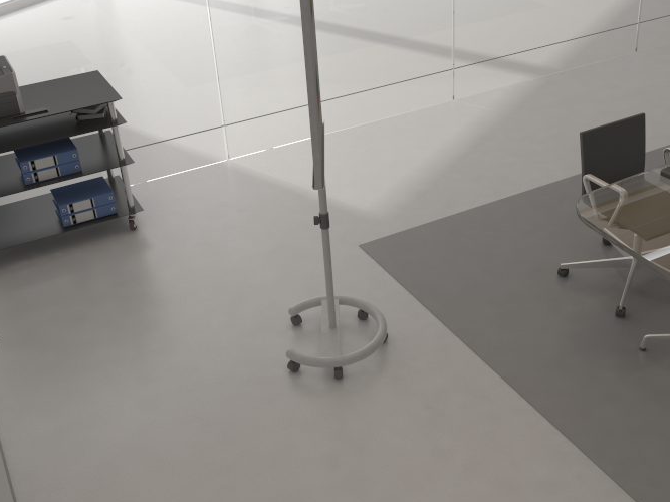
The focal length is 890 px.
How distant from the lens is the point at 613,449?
3.65 m

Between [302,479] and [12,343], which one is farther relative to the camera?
[12,343]

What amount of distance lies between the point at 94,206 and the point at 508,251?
242 cm

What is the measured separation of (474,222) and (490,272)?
0.55 metres

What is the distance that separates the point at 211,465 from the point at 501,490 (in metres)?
1.18

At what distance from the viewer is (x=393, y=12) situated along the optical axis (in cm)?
630

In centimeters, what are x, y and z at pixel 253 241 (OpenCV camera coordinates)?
(-48, -6, 525)

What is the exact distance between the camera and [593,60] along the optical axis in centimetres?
739

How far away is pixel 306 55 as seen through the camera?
3.26m

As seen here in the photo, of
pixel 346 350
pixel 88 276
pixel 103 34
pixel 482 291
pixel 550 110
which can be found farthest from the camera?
pixel 550 110

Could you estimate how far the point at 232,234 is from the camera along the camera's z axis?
5339mm

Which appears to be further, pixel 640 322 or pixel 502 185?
pixel 502 185

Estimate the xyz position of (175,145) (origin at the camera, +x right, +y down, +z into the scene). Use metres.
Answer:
(-1.07, -0.71, 5.99)

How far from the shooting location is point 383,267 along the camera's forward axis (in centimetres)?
492

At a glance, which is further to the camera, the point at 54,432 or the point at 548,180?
the point at 548,180

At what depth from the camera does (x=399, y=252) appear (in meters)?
5.04

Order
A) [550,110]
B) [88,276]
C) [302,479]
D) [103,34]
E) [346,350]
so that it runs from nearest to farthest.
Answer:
[302,479]
[346,350]
[88,276]
[103,34]
[550,110]

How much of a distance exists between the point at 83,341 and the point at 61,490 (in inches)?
39.6

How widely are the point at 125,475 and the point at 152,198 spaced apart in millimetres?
2465

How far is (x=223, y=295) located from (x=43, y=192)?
169cm

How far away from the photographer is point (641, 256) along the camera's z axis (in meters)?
3.54

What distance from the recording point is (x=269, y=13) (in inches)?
231

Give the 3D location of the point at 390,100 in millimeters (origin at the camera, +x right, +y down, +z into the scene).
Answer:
(414, -1126, 6630)
